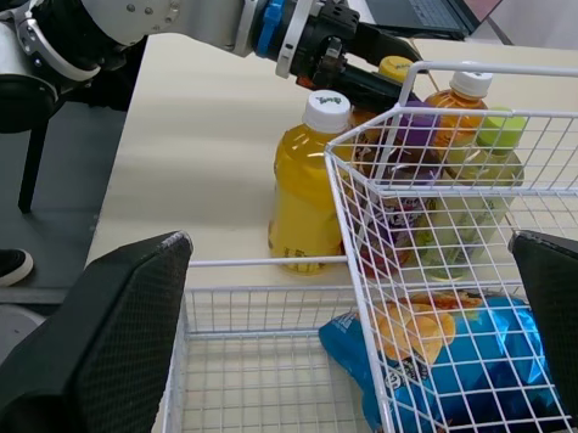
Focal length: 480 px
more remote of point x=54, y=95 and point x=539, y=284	Point x=54, y=95
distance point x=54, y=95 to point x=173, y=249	341 mm
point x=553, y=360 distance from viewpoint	86 mm
